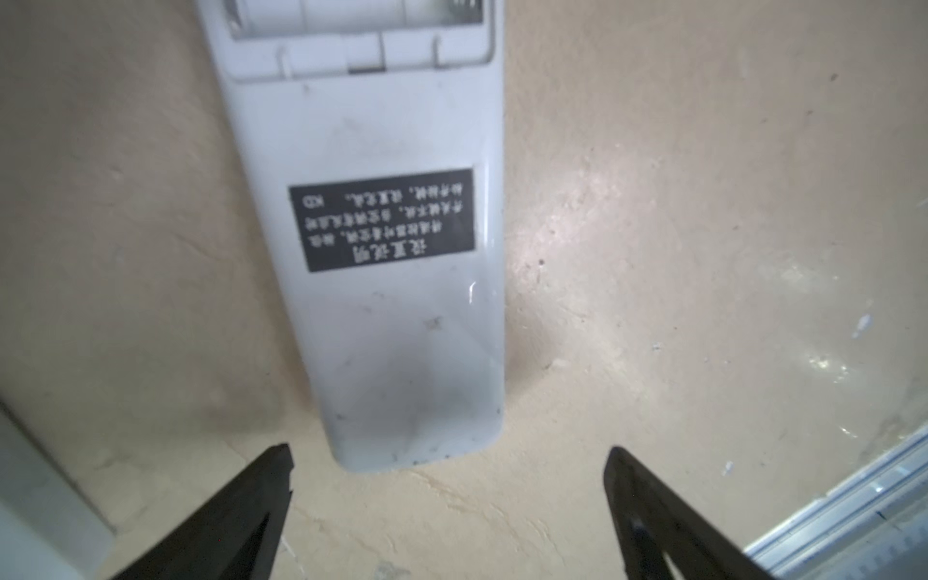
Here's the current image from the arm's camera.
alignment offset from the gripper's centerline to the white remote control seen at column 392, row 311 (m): 0.012 to the left, then 0.047 up
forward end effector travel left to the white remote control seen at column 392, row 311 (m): 0.005
